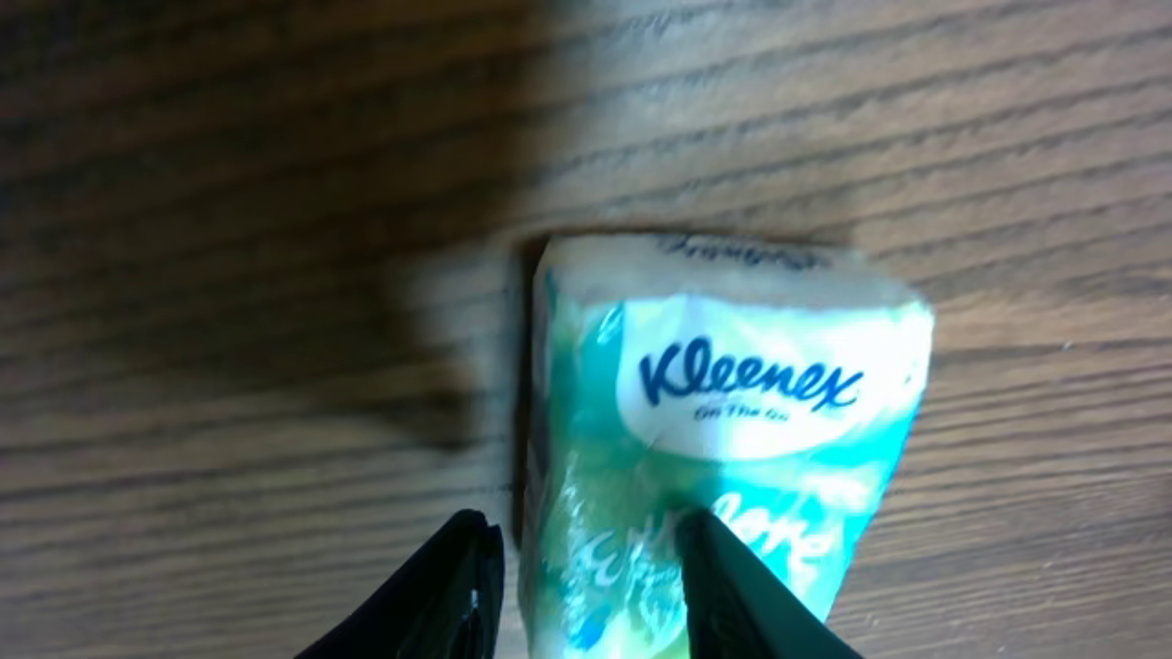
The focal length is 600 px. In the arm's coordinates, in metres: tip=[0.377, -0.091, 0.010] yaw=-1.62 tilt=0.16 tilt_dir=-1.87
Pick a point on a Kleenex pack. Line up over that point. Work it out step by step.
Kleenex pack: pixel (729, 357)
Spot straight below the gripper: (582, 541)
Gap right in the image ≈ 0.019 m
Gap up in the image ≈ 0.036 m
Image right, in the arm's axes = (cos(yaw), sin(yaw)) = (cos(-1.62), sin(-1.62)) = (-0.049, -0.999)
Image up, in the arm's axes = (-sin(yaw), cos(yaw)) = (0.999, -0.049)
Move = gap right × image right + gap up × image up = 0.019 × (-0.049, -0.999) + 0.036 × (0.999, -0.049) = (0.035, -0.021) m
Goal = tip + move = (0.377, -0.091) + (0.035, -0.021) = (0.412, -0.112) m
Length of the move = √(0.035² + (-0.021)²) = 0.041 m
Already lined up (within 0.02 m)? 0.041 ≥ 0.02, so no
